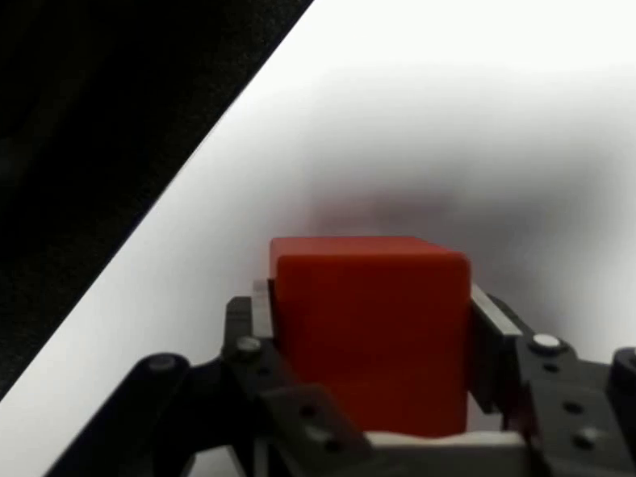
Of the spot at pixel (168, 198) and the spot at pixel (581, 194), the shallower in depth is the spot at pixel (168, 198).
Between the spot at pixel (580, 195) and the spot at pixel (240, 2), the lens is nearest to the spot at pixel (580, 195).
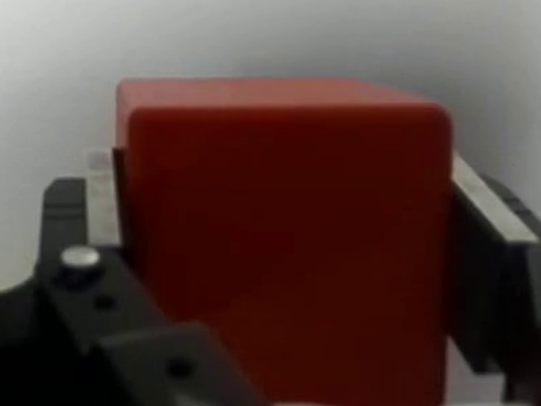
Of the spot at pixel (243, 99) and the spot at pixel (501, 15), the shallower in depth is the spot at pixel (243, 99).
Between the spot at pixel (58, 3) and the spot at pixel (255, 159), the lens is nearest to the spot at pixel (255, 159).
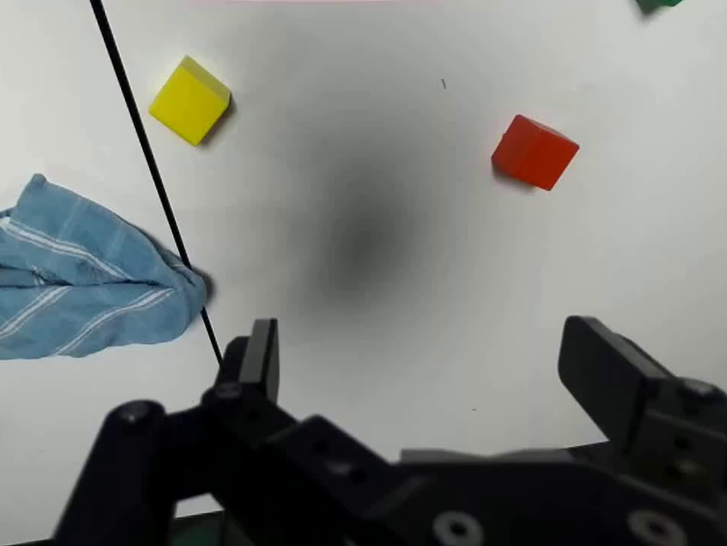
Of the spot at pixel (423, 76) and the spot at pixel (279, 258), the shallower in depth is the spot at pixel (423, 76).
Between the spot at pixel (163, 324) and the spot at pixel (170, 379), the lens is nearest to the spot at pixel (163, 324).
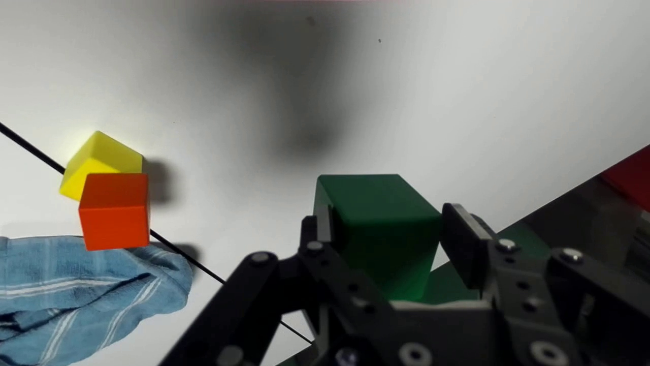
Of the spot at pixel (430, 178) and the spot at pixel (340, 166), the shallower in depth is the spot at pixel (340, 166).
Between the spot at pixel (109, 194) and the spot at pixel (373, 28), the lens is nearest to the spot at pixel (109, 194).
